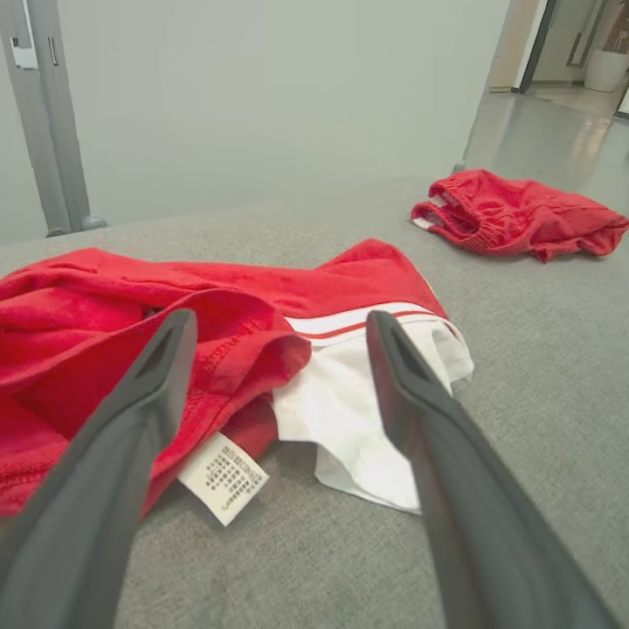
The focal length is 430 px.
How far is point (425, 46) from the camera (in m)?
0.86
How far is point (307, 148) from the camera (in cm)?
84.6
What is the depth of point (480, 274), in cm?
36.0
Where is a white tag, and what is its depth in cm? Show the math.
Location: (221, 474)
Opposite edges: (201, 498), (246, 453)
Size in the image = √((246 - 201)² + (498 - 453)²) = 64 px
Physical size ≈ 2.5 cm
Depth = focal length × physical size / size in the image = 430 × 2.5 / 64 = 16.8 cm
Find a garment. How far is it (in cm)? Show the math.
Location: (501, 217)
Opposite edges: (429, 200), (618, 242)
Size in the image = √((618 - 429)² + (242 - 200)²) = 194 px
Physical size ≈ 18.6 cm
Depth = focal length × physical size / size in the image = 430 × 18.6 / 194 = 41.2 cm
